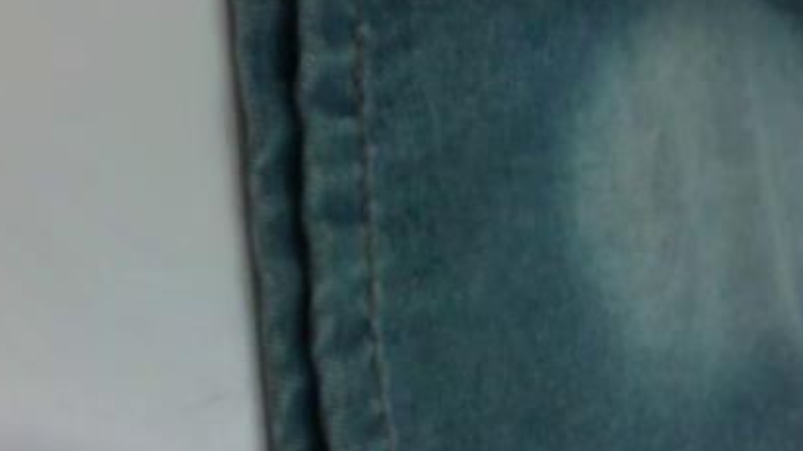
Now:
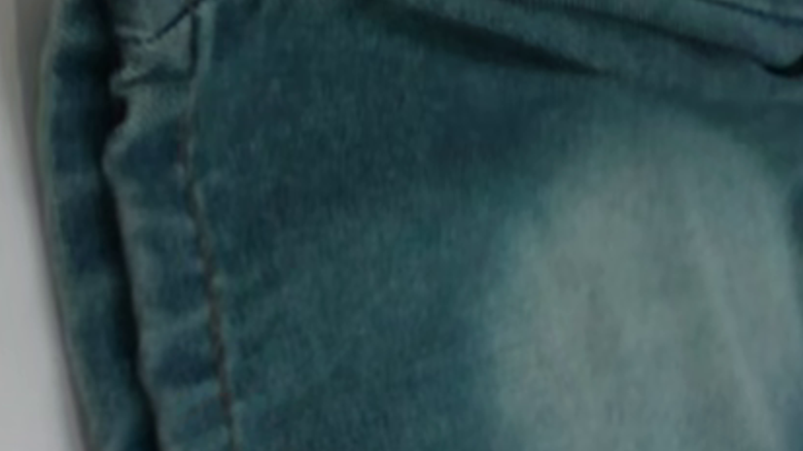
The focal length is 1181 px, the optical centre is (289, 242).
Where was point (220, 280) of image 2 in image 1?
[365, 30]
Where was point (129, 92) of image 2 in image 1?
out of view
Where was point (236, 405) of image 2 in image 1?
[370, 148]
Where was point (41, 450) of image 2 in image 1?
[206, 146]
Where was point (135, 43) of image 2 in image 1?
out of view
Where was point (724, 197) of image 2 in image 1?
[778, 80]
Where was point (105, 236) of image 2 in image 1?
out of view
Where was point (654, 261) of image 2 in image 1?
[715, 122]
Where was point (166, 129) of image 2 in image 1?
out of view
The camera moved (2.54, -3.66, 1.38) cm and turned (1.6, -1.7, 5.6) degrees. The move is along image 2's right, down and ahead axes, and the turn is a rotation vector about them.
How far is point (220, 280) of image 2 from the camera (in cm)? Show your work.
Match in image 1: (365, 30)
Lens distortion: small
Corrected for the turn = (365, 30) rotated by (-1.6, 1.7, -5.6) degrees = (380, 55)
Parallax in y = 55 - 280 = -225 px
Pixels from centre = 55 - 242 = -187 px
Depth = (focal length · move down - pixels from centre · move ahead) / parallax = (1181 · (-3.66) - (-187) · 1.38) / (-225) = (-4322.46 - (-258.06)) / (-225) = -4064.4 / (-225) = 18.1 cm
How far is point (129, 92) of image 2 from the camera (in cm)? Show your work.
Match in image 1: out of view, so can't triangulate
Depth ≈ 16.4 cm
